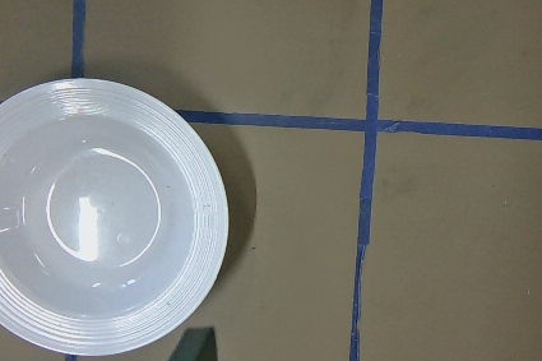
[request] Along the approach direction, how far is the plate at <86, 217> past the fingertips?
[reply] That'd be 33.2 centimeters.
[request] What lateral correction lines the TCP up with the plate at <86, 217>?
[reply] Roughly 23.5 centimeters left for the plate at <86, 217>.
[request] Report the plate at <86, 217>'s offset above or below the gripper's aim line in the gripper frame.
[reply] Go 5.1 centimeters down.
